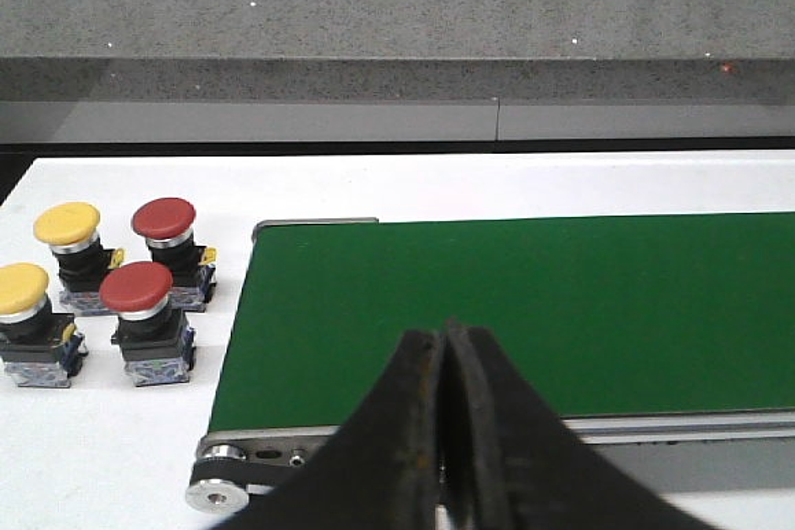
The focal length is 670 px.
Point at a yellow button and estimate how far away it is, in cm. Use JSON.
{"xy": [65, 224], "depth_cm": 42.1}
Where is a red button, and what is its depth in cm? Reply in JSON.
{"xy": [166, 217], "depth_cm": 42.9}
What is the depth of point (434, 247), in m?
0.420
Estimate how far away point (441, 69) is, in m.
0.567
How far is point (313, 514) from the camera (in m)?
0.064
